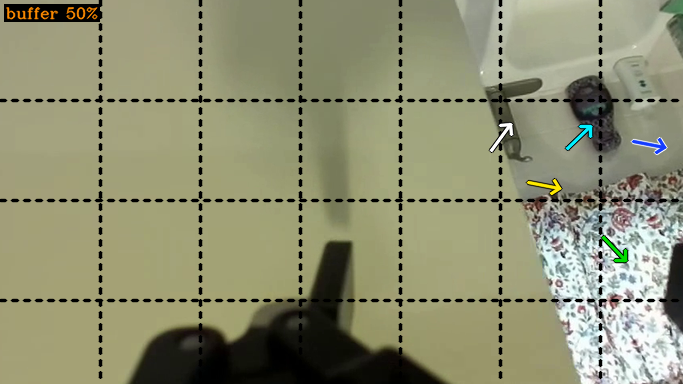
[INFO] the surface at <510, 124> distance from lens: 1.53 meters.
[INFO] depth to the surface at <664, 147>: 1.68 meters.
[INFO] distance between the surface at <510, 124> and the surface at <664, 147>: 0.54 meters.
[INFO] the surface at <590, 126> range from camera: 1.70 meters.
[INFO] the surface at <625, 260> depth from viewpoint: 1.60 meters.
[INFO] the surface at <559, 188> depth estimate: 1.66 meters.
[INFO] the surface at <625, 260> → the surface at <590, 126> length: 0.41 meters.
